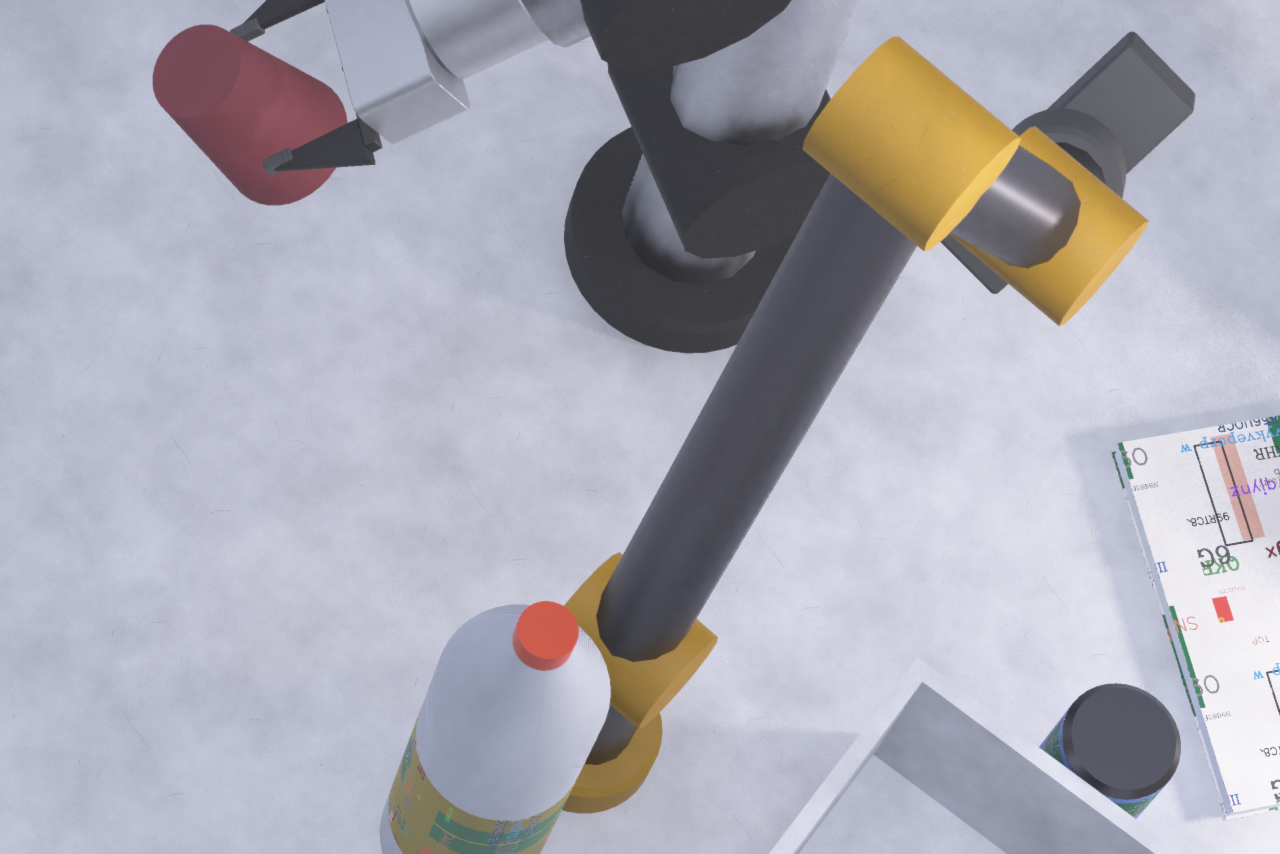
Need depth of the cup located at x=245, y=109 from the camera. (in meters) The depth is 2.08 meters.
Which one is more distant from the lens: the bottle located at x=499, y=735 or the spot at pixel x=1239, y=475? The spot at pixel x=1239, y=475, by depth.
Find the real distance, not the image one, between the cup located at x=245, y=109 and the bottle located at x=499, y=735. (in meters) About 0.33 meters, straight-line.
Measure how much further back the spot at pixel x=581, y=297 is relative to the spot at pixel x=253, y=186. (in meters) My estimate is 0.36 meters.
